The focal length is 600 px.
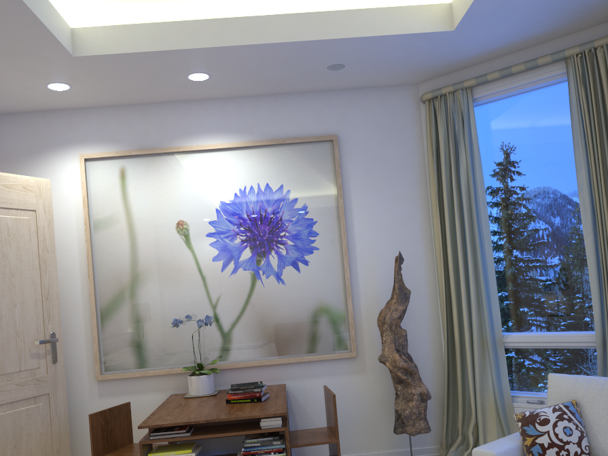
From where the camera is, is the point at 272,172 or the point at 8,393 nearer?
the point at 8,393

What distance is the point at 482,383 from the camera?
365 cm

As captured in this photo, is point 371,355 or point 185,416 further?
point 371,355

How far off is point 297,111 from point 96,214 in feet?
4.83

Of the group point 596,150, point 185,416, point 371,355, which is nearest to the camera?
point 185,416

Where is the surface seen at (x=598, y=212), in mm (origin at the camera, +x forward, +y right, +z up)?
(3281, 1606, 84)

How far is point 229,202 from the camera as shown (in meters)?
3.96

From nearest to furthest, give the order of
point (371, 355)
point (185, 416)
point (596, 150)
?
1. point (185, 416)
2. point (596, 150)
3. point (371, 355)

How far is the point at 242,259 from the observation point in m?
3.92

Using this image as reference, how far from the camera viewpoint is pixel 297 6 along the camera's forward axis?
132 inches

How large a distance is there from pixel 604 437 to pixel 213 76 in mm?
2783

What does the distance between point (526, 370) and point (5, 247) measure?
314 cm

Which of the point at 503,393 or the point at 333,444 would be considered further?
the point at 503,393

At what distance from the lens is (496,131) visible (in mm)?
3796

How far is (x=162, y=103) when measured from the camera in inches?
158

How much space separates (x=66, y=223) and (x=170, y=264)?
0.72m

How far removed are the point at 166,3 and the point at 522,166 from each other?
2249 mm

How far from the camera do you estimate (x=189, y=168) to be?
397 cm

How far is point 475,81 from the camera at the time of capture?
12.2 ft

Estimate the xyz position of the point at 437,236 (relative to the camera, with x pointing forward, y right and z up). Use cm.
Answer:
(392, 87, -6)

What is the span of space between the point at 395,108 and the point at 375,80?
0.25m

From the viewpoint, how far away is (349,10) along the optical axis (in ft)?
10.7

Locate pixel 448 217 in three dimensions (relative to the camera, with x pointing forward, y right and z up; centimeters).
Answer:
(382, 92, 6)
